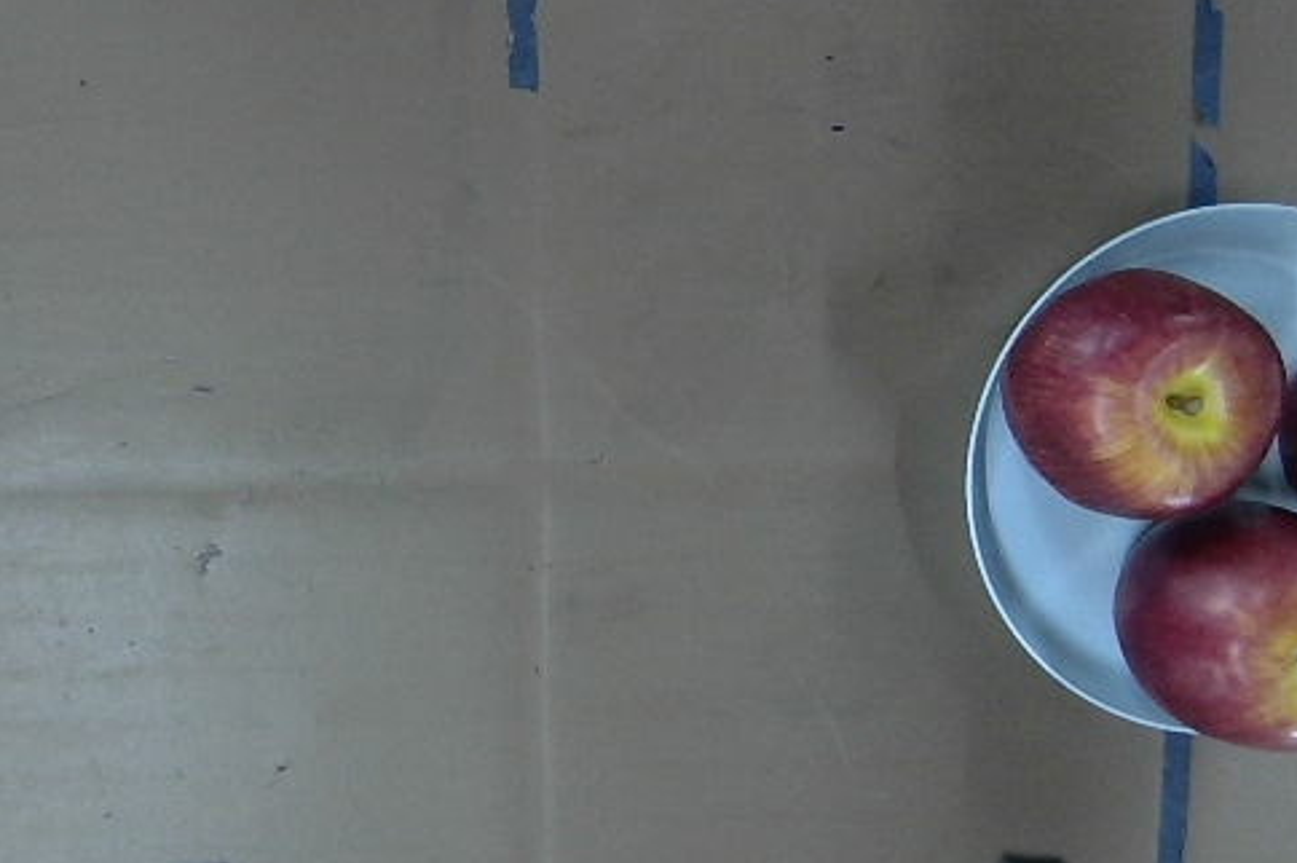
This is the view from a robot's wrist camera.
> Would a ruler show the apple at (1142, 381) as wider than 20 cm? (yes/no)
No
